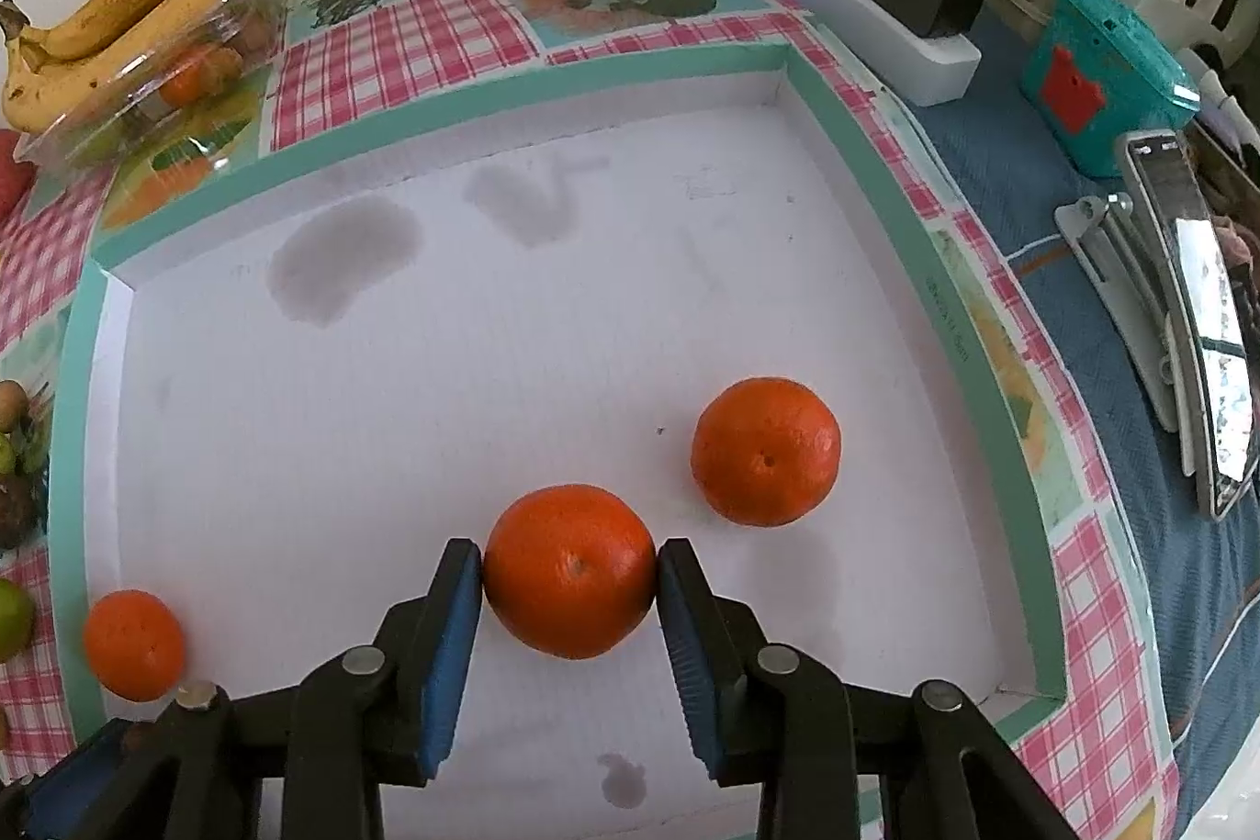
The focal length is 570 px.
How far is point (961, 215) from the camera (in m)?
0.170
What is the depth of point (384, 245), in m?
0.181
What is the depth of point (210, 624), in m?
0.146
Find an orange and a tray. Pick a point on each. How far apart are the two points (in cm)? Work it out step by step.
Orange: pixel (768, 444), depth ≈ 11.8 cm
Tray: pixel (466, 299), depth ≈ 17.1 cm
Offset across the image ≈ 8.6 cm
Depth offset = 17.1 - 11.8 = 5.3 cm
Distance = sqrt(offset across the image^2 + depth offset^2) = sqrt(8.6^2 + 5.3^2) = 10.1 cm
